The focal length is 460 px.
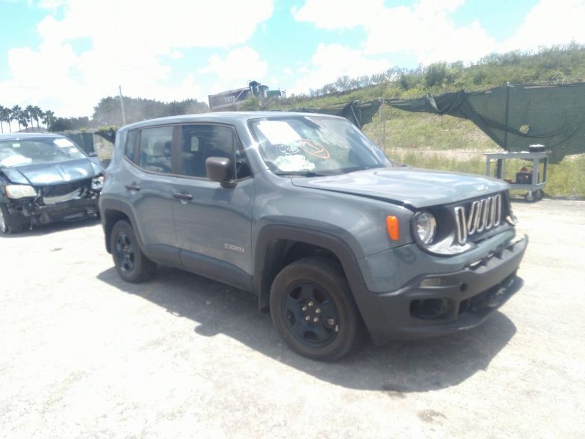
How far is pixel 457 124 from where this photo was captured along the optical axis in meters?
18.8

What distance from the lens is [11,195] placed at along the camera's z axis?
25.8 ft

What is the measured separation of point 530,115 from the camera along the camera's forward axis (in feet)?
32.0

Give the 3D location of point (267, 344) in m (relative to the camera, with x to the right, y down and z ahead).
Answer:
(-0.20, 1.00, 3.63)

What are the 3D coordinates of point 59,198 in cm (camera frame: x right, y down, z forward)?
(-421, -38, 820)

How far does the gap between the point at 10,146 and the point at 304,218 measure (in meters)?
8.03

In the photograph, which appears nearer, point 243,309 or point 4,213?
point 243,309

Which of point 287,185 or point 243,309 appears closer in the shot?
point 287,185

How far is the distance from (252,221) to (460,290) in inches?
61.3

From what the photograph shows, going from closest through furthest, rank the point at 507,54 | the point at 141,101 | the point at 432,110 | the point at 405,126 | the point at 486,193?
1. the point at 486,193
2. the point at 432,110
3. the point at 405,126
4. the point at 507,54
5. the point at 141,101

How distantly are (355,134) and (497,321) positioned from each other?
7.09 feet

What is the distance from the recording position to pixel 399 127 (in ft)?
61.2

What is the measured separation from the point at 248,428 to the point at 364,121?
10.7m

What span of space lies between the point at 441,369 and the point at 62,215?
738 centimetres

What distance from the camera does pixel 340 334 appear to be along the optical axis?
3.10 metres

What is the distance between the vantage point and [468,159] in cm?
1222

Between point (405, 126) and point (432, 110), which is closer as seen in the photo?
point (432, 110)

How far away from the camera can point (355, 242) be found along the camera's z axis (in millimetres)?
2886

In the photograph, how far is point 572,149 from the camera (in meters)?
9.36

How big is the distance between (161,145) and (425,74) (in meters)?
34.7

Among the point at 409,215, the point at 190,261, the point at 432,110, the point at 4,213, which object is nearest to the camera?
the point at 409,215

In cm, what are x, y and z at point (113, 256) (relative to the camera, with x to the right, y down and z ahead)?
(-212, 43, 539)

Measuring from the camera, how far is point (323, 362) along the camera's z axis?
128 inches
